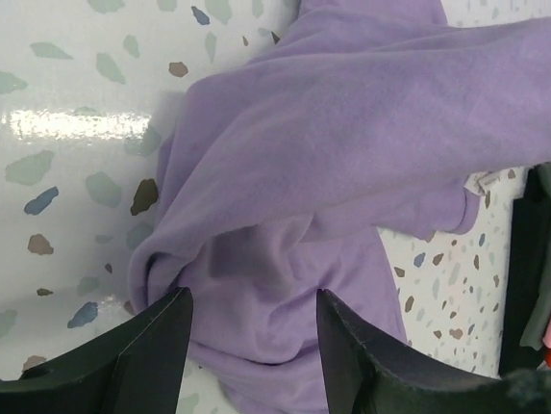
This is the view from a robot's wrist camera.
Is the dark garment near (531, 209) neither left of the centre nor in the exact middle of the photo? Yes
Dragging the dark garment near (531, 209) to the left in the image: away from the centre or toward the centre? Toward the centre
